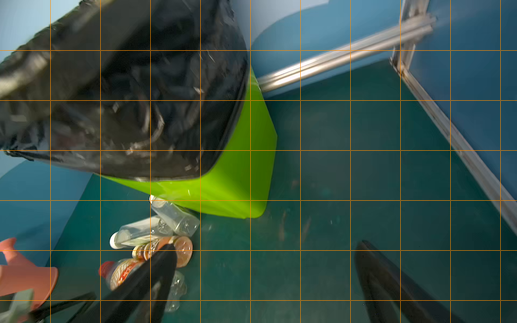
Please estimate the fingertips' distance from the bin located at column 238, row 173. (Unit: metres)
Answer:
~0.200 m.
